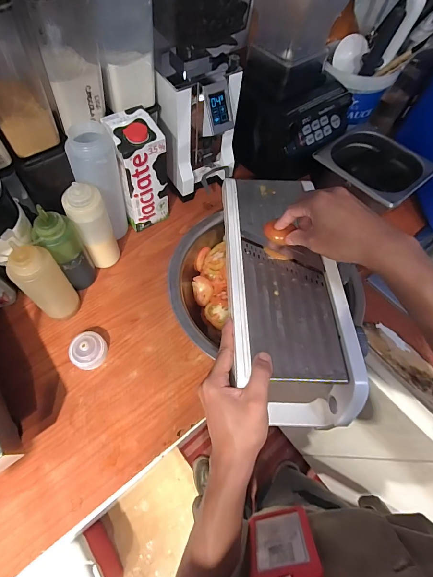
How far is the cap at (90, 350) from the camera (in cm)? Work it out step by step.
Edges: (68, 350), (108, 350)
True span: about 6.2 cm
Span in pixels = 108 - 68 = 40 px
Focal length: about 310 px
Distance from the camera = focal length * true span / span in pixels = 310 * 6.2 / 40 = 48.0 cm
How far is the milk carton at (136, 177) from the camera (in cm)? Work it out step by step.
Edges: (126, 111), (156, 223)
True span: about 20.7 cm
Span in pixels = sqrt((156 - 126)^2 + (223 - 111)^2) = 116 px
Distance from the camera = focal length * true span / span in pixels = 310 * 20.7 / 116 = 55.3 cm
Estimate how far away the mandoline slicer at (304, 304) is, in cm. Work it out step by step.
Edges: (293, 182), (304, 428)
True span: about 34.5 cm
Span in pixels = sqrt((304 - 293)^2 + (428 - 182)^2) = 246 px
Distance from the camera = focal length * true span / span in pixels = 310 * 34.5 / 246 = 43.5 cm
